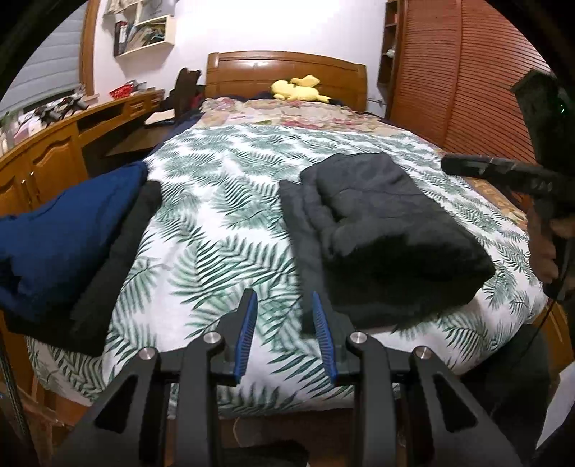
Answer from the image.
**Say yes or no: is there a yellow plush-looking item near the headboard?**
yes

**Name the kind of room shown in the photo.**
a bedroom

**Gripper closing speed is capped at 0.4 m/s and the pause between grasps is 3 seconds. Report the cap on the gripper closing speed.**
0.4 m/s

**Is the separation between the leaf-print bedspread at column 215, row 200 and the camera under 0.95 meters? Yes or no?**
yes

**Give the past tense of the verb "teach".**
taught

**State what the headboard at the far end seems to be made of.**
wood

